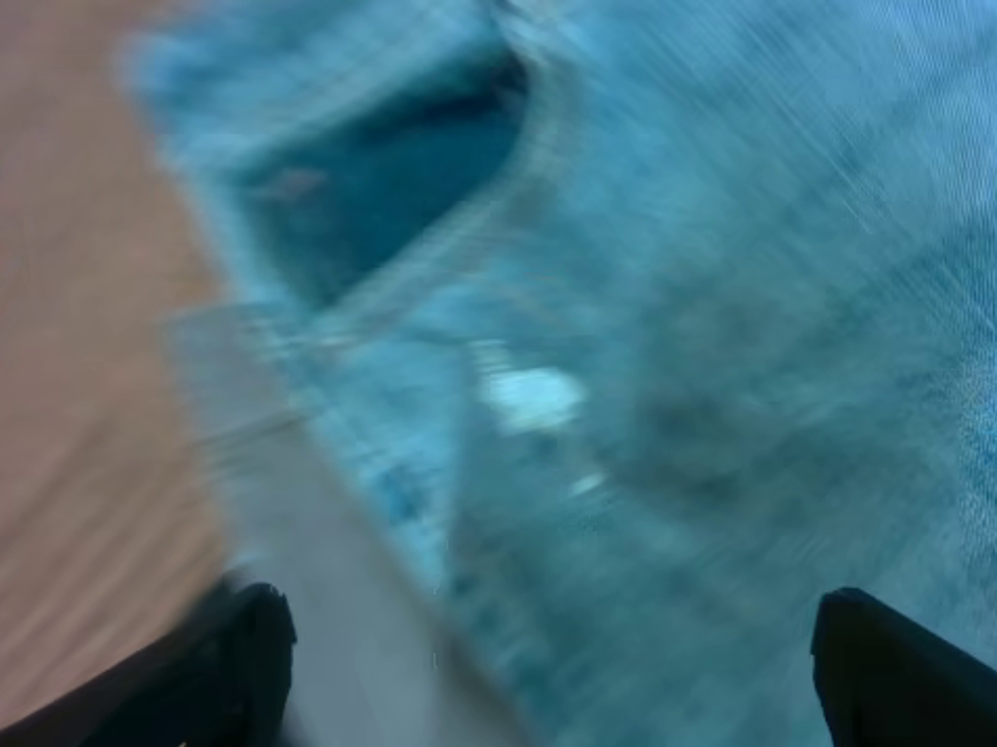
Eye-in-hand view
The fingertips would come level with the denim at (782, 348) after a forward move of 8 cm.
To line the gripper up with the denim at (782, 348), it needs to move 6 cm right.
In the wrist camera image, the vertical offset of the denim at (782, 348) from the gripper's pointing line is 1 cm up.
